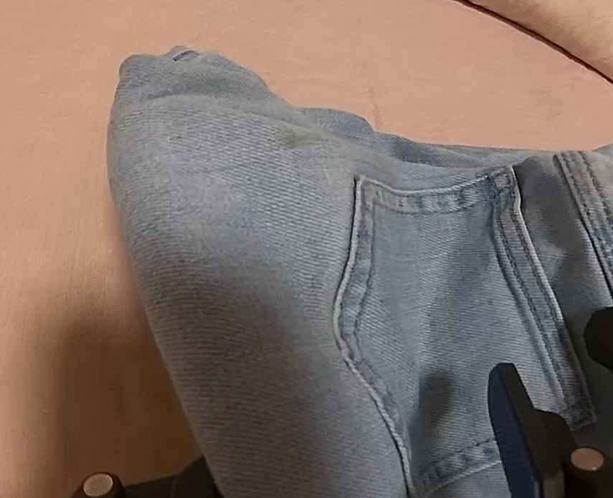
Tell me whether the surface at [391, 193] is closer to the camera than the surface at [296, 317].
No
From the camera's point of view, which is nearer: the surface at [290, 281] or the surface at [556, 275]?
The surface at [290, 281]
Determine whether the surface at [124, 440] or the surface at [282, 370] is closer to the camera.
The surface at [282, 370]
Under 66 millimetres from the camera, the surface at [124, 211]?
No
